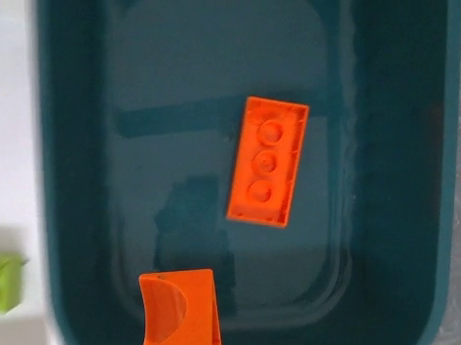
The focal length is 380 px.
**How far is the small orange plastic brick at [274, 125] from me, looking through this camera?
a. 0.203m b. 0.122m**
a

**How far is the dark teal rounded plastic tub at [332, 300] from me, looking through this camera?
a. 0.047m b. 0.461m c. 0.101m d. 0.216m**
d

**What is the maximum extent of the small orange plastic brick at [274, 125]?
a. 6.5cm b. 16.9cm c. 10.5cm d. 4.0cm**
a

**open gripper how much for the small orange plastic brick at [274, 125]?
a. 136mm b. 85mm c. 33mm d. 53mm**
c

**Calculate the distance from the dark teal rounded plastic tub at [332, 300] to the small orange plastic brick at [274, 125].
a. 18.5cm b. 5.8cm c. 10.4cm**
c

